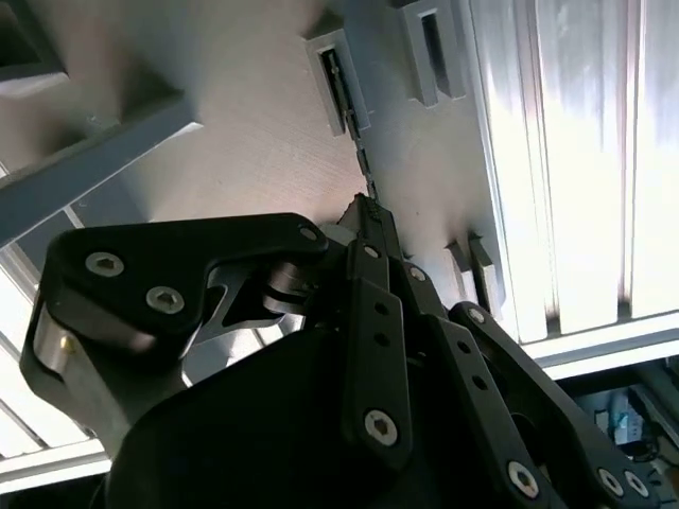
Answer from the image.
Seen from the camera, point (489, 458) lies at a depth of 6.8 cm.
Seen from the camera, point (571, 252) lies at a depth of 21.7 cm.
Seen from the camera, point (66, 251) lies at a depth of 7.5 cm.
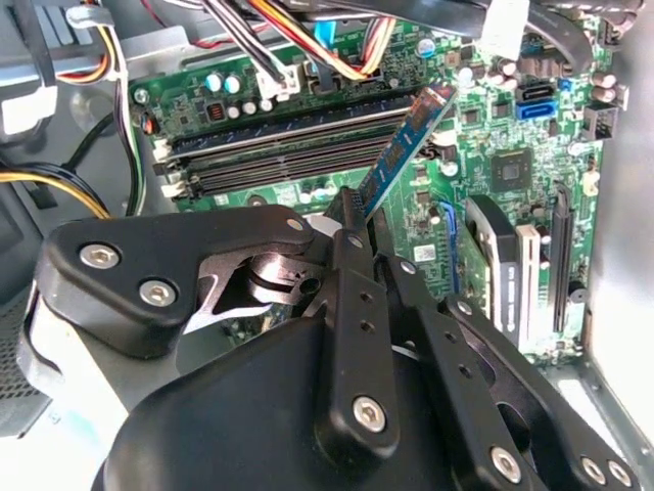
Seen from the camera, point (206, 114) lies at a depth of 21.3 cm.
Seen from the camera, point (535, 421) lies at a depth of 9.3 cm.
Seen from the camera, point (136, 266) lies at a depth of 7.6 cm.
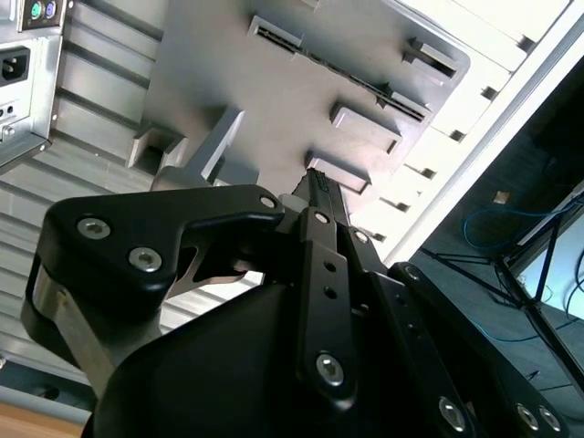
Seen from the camera, point (370, 161) lies at a depth of 31.2 cm.
Seen from the camera, point (412, 100) lies at a depth of 28.4 cm.
Seen from the camera, point (331, 257) lies at a depth of 10.1 cm.
